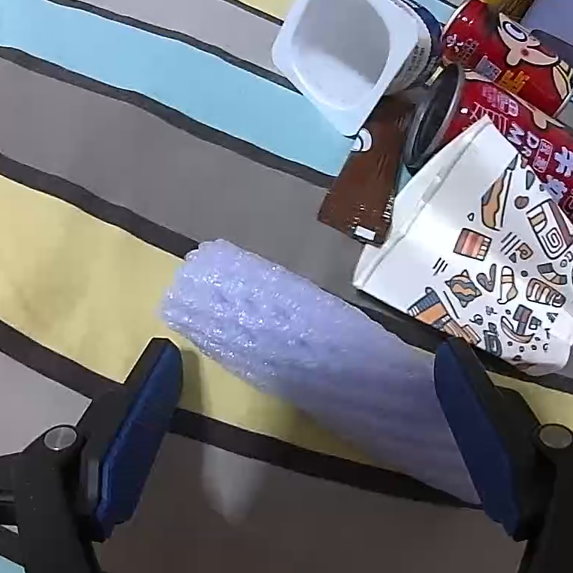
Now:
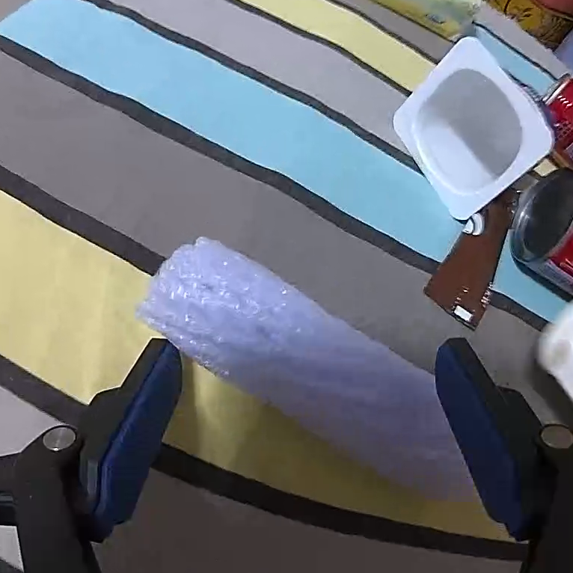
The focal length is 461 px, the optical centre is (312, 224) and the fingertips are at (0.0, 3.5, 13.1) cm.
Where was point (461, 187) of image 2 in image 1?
[341, 102]
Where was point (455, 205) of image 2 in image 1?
[340, 121]
